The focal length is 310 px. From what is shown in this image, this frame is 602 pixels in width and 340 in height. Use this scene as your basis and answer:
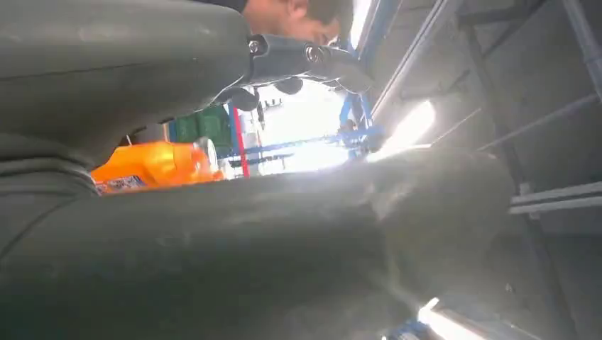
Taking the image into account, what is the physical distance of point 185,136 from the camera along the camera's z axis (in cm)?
212.6

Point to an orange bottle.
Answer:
(152, 166)
